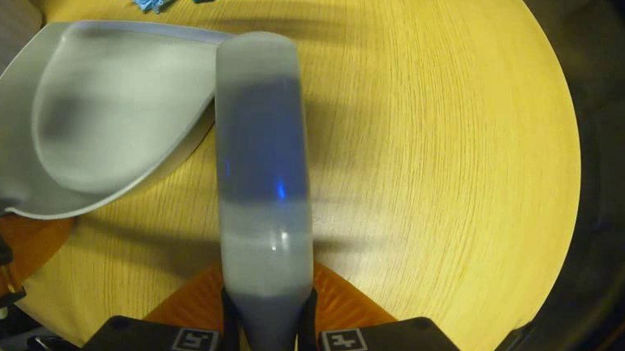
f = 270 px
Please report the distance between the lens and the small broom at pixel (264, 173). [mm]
99 millimetres.
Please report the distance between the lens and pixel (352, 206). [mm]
159 millimetres.
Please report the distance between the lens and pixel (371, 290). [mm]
158 millimetres.
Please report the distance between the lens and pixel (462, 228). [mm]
166 millimetres.
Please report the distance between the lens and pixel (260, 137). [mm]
99 millimetres.
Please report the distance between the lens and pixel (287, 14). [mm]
162 millimetres.
